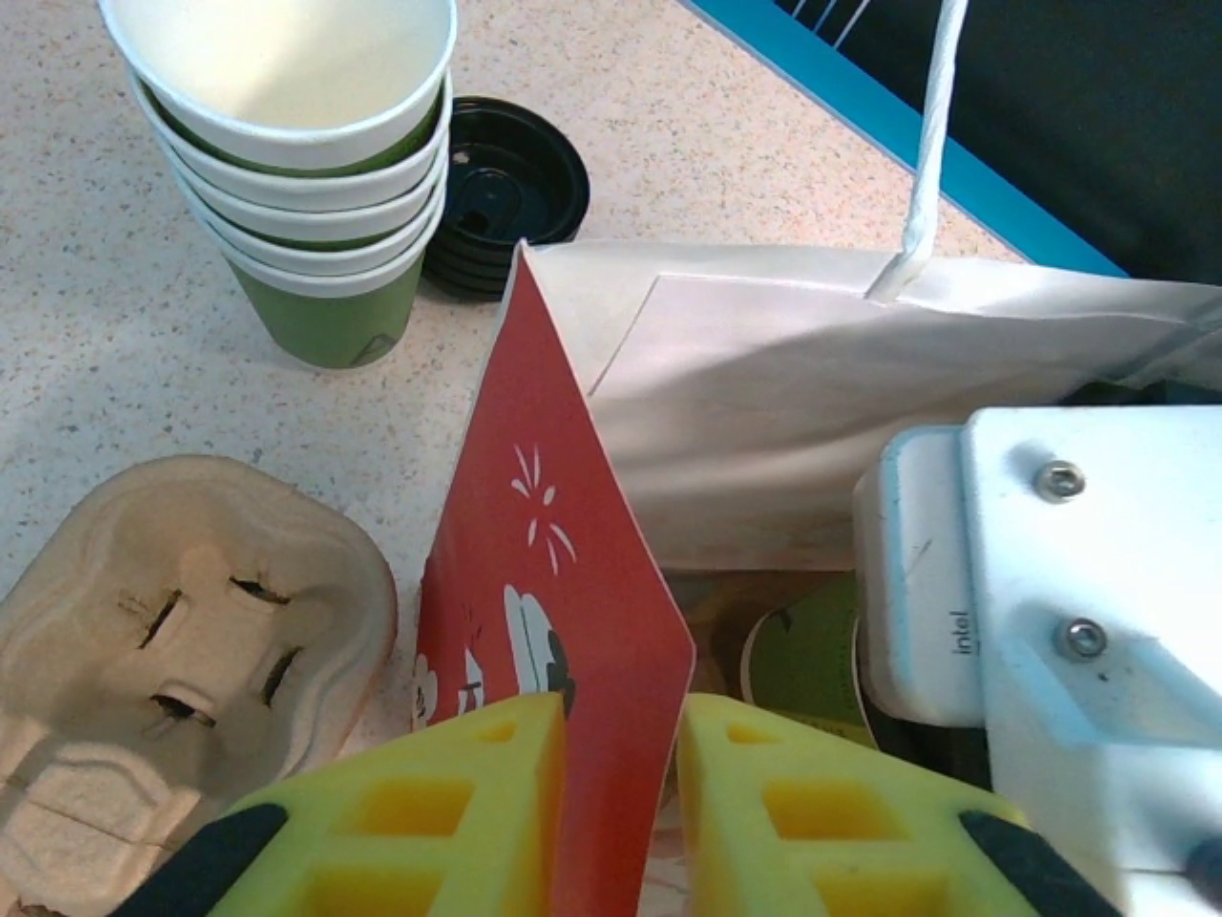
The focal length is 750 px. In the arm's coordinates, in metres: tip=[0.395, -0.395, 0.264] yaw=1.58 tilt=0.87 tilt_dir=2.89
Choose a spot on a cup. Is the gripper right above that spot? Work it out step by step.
Cup: at (281, 85)
Where the gripper would land: (620, 730)
Gap right in the picture: about -0.074 m
Gap up in the picture: about 0.159 m
Picture right, in the arm's axes = (cos(yaw), sin(yaw)) = (cos(1.58), sin(1.58)) = (-0.009, 1.000)
Picture up, in the arm's axes = (-sin(yaw), cos(yaw)) = (-1.000, -0.009)
Move = gap right * picture right + gap up * picture up = -0.074 * (-0.009, 1.000) + 0.159 * (-1.000, -0.009) = (-0.158, -0.075) m
Target = tip + move = (0.395, -0.395) + (-0.158, -0.075) = (0.237, -0.470) m
Distance to move = sqrt((-0.158)^2 + (-0.075)^2) = 0.175 m
Lined up (within 0.02 m)? 0.175 >= 0.02, so no
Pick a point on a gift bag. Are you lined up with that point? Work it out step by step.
Gift bag: at (684, 409)
Where the gripper would land: (620, 730)
Gap right in the picture: about 0.023 m
Gap up in the picture: about 0.060 m
Picture right, in the arm's axes = (cos(yaw), sin(yaw)) = (cos(1.58), sin(1.58)) = (-0.009, 1.000)
Picture up, in the arm's axes = (-sin(yaw), cos(yaw)) = (-1.000, -0.009)
Move = gap right * picture right + gap up * picture up = 0.023 * (-0.009, 1.000) + 0.060 * (-1.000, -0.009) = (-0.060, 0.022) m
Target = tip + move = (0.395, -0.395) + (-0.060, 0.022) = (0.335, -0.373) m
Distance to move = sqrt((-0.060)^2 + 0.022^2) = 0.064 m
Lined up (within 0.02 m)? 0.064 >= 0.02, so no
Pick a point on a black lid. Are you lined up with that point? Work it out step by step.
Black lid: at (520, 182)
Where the gripper would land: (620, 730)
Gap right in the picture: about 0.006 m (measured parallel to the ground, though from here the point appears left of the landing spot)
Gap up in the picture: about 0.255 m
Picture right, in the arm's axes = (cos(yaw), sin(yaw)) = (cos(1.58), sin(1.58)) = (-0.009, 1.000)
Picture up, in the arm's axes = (-sin(yaw), cos(yaw)) = (-1.000, -0.009)
Move = gap right * picture right + gap up * picture up = 0.006 * (-0.009, 1.000) + 0.255 * (-1.000, -0.009) = (-0.255, 0.004) m
Target = tip + move = (0.395, -0.395) + (-0.255, 0.004) = (0.140, -0.391) m
Distance to move = sqrt((-0.255)^2 + 0.004^2) = 0.255 m
Lined up (within 0.02 m)? 0.255 >= 0.02, so no
